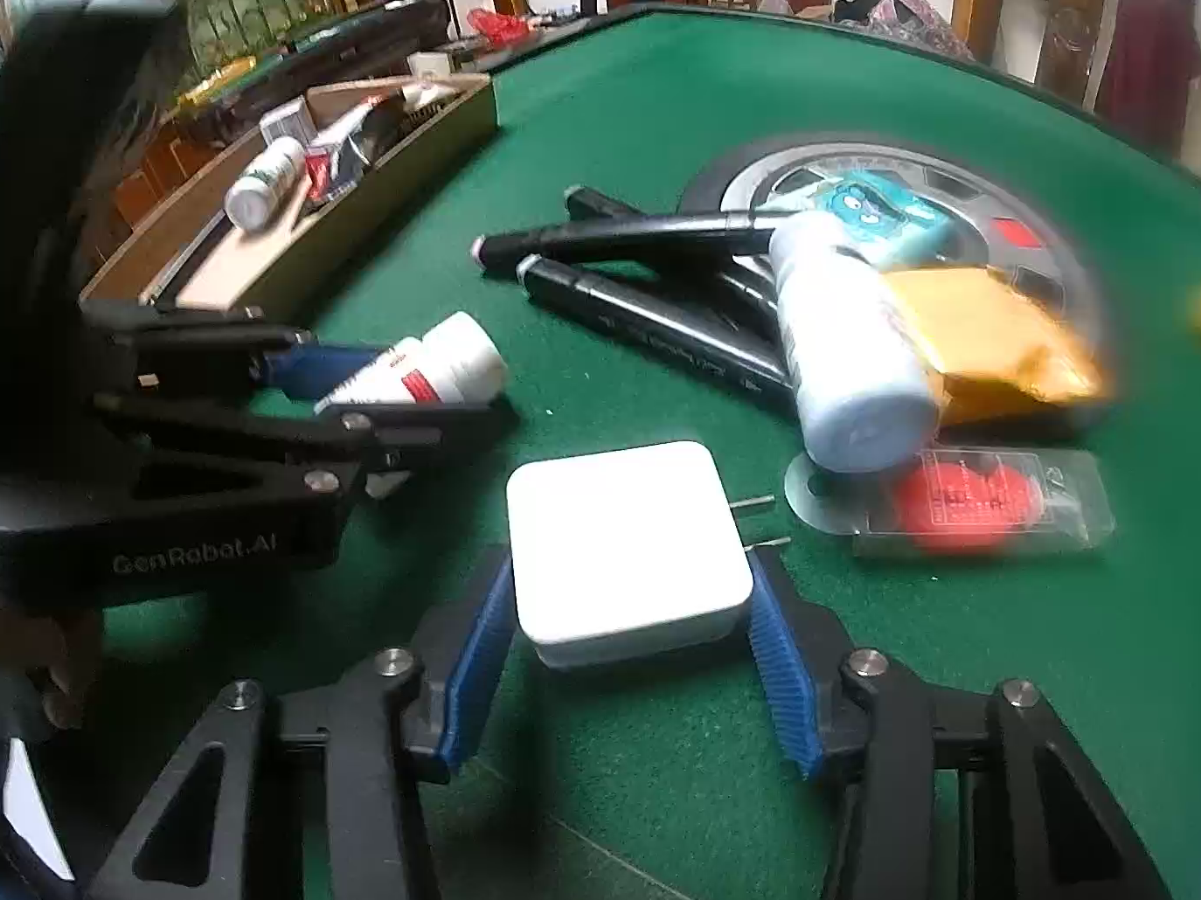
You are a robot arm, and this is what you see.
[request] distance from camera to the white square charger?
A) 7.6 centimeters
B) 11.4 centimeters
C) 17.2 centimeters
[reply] B) 11.4 centimeters
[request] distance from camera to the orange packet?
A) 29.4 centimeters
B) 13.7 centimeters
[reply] B) 13.7 centimeters
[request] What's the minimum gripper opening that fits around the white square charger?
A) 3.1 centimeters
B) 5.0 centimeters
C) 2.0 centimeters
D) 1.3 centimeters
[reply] B) 5.0 centimeters
